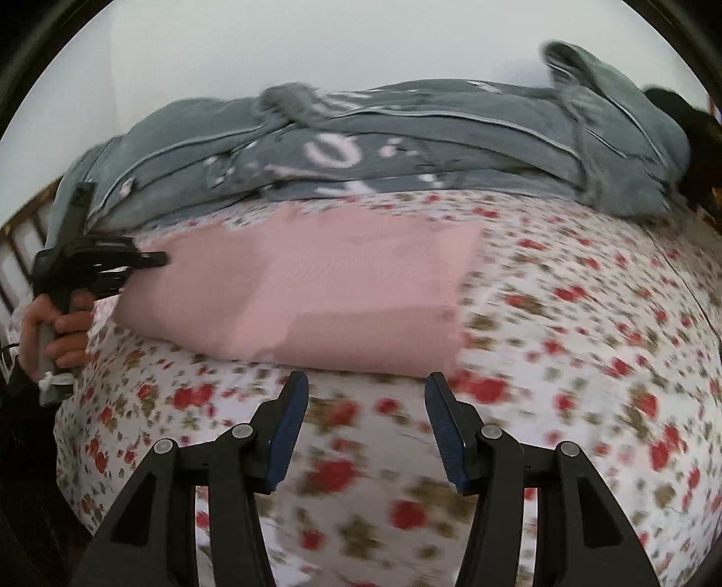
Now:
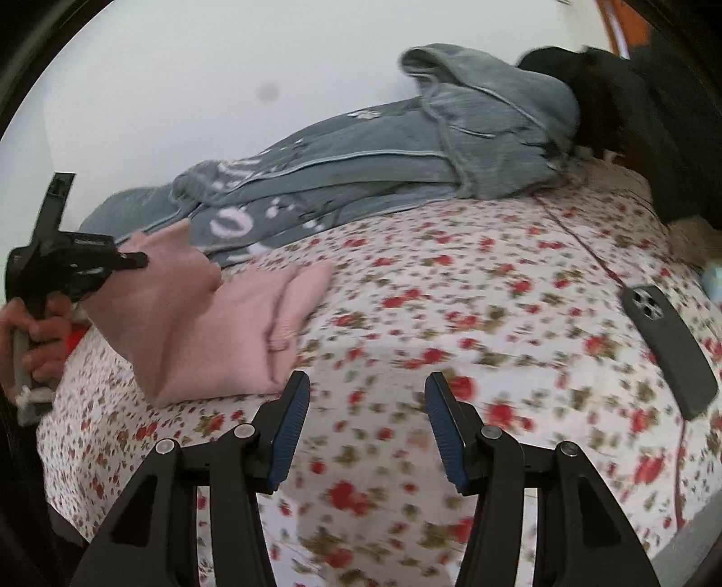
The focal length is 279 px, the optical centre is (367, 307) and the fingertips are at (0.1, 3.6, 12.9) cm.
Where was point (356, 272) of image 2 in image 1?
[503, 246]
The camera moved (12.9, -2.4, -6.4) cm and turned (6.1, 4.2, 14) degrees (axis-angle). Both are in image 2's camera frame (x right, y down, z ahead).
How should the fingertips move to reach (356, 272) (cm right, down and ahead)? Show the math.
Same point in image 1: (503, 246)
Lens distortion: too large to triangulate
Estimated depth ≈ 36.2 cm
Right of the camera = (x - centre x) · depth / focal length = (356 - 367) · 36.2 / 279 = -1.4 cm
Down from the camera = (y - centre y) · depth / focal length = (272 - 307) · 36.2 / 279 = -4.5 cm
Offset = (right, down, depth) - fingertips = (-1.4, -4.5, 36.2) - (0.1, 3.6, 12.9) = (-1.5, -8.1, 23.3) cm
If I closed now, would that point be between the fingertips? no
